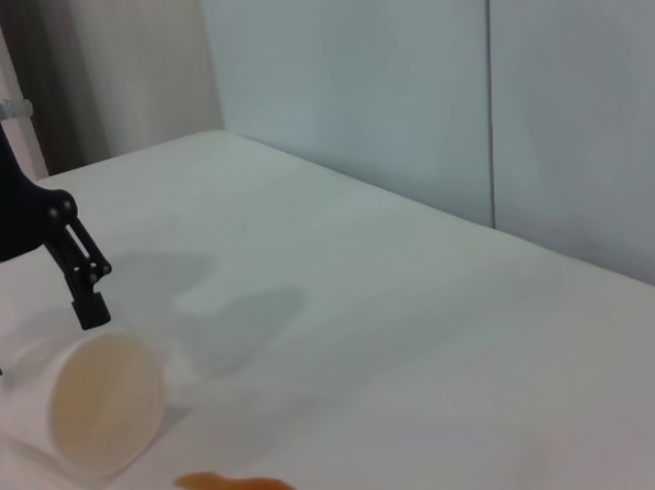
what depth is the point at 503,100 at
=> 0.548m
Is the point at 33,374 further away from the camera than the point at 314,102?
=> no
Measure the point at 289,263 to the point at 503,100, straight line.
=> 0.199m
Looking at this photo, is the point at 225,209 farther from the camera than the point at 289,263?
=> yes
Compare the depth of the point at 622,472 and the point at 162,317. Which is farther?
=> the point at 162,317
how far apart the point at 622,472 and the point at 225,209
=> 0.428m
